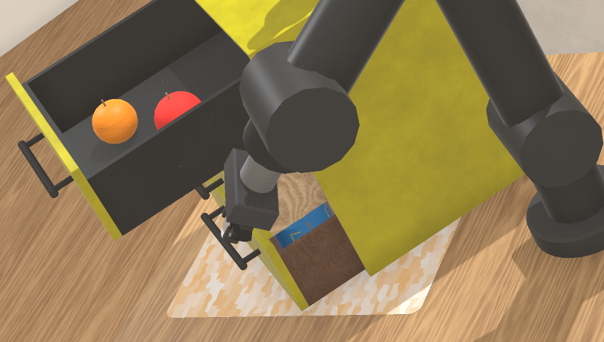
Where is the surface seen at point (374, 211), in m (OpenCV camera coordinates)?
(0.094, 0.053, 2.607)

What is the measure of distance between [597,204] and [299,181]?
1.237 ft

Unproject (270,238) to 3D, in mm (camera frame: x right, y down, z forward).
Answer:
(-42, 88, 2629)

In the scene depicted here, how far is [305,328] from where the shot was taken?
262.7cm

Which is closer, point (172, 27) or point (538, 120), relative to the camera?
point (538, 120)

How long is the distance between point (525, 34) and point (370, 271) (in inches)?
17.57

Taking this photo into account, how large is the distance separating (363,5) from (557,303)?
489 millimetres

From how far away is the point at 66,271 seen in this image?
4.580 m

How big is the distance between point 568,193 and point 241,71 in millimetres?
473

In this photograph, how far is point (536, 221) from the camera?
2.540 metres

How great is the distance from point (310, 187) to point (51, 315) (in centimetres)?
201.5

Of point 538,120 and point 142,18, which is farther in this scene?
point 142,18

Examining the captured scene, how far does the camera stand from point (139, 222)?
248.9 cm

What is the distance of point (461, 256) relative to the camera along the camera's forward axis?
260.6cm

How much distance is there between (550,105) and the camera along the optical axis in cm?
240.0

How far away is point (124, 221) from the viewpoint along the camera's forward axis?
2479 mm

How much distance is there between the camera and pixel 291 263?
2.606 meters

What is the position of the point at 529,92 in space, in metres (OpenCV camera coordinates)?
(0.270, -0.094, 2.383)

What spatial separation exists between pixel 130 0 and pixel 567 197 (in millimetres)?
3076

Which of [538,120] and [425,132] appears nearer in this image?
[538,120]

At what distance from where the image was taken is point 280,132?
2.197 metres
